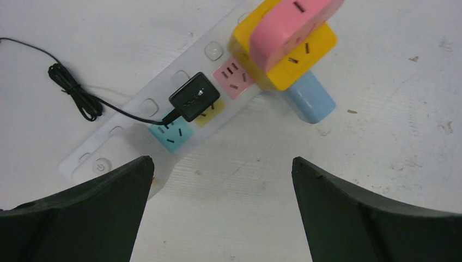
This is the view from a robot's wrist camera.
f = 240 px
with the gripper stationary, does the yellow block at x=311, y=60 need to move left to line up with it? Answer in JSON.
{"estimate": true}
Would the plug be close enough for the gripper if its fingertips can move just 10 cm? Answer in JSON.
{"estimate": true}
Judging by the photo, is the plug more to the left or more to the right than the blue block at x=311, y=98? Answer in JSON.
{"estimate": "left"}
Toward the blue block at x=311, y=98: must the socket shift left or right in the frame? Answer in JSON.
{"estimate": "right"}
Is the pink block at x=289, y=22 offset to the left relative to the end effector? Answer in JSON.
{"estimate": false}
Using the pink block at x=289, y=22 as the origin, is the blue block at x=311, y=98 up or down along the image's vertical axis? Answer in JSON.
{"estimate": "down"}
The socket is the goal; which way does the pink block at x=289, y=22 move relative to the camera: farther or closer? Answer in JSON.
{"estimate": "farther"}
